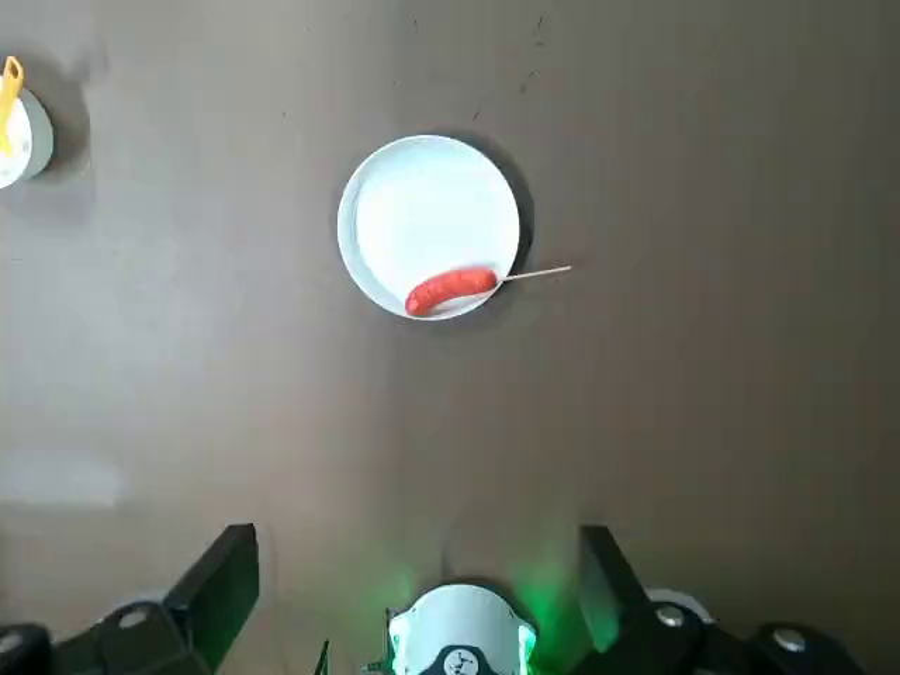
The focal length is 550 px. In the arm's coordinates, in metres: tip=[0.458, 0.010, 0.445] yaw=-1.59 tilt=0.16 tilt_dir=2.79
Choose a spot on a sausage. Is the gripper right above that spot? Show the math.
Sausage: at (450, 290)
Where the gripper would land: (465, 287)
Gap right in the image ≈ -0.016 m
Gap up in the image ≈ -0.003 m
Image right, in the arm's axes = (cos(yaw), sin(yaw)) = (cos(-1.59), sin(-1.59)) = (-0.019, -1.000)
Image up, in the arm's axes = (-sin(yaw), cos(yaw)) = (1.000, -0.019)
Move = gap right × image right + gap up × image up = -0.016 × (-0.019, -1.000) + (-0.003) × (1.000, -0.019) = (-0.003, 0.016) m
Target = tip + move = (0.458, 0.010) + (-0.003, 0.016) = (0.455, 0.026) m
Distance to move = √((-0.003)² + 0.016²) = 0.016 m
Lined up (within 0.02 m)? 0.016 < 0.02, so yes
